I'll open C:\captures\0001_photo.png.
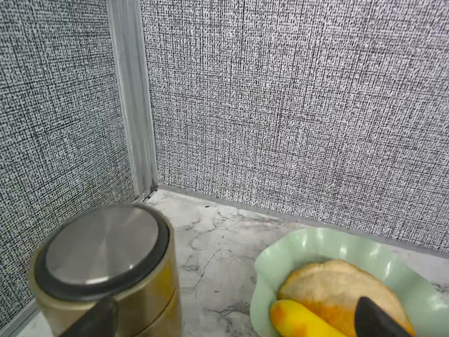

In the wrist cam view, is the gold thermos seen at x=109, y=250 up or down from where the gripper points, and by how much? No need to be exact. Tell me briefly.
Roughly 11 mm up.

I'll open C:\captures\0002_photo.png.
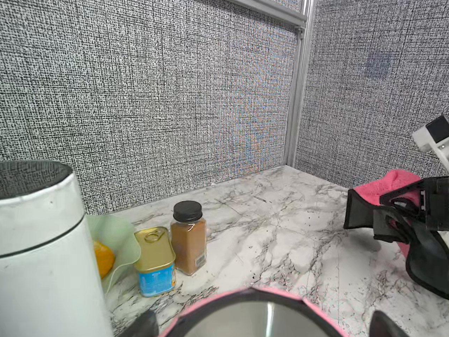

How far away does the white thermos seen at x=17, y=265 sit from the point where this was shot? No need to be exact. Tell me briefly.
126 mm, roughly.

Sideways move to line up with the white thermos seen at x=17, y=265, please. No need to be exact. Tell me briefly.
About 130 mm left, I think.

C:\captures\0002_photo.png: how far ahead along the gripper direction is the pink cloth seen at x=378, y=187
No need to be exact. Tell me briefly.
Around 302 mm forward.

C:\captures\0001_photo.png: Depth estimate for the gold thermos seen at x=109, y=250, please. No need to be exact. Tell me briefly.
Depth: 106 mm.

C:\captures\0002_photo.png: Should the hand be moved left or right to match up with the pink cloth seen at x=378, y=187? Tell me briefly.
Right!

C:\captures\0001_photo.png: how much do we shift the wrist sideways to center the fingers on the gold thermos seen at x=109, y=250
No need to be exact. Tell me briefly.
Just about 54 mm left.

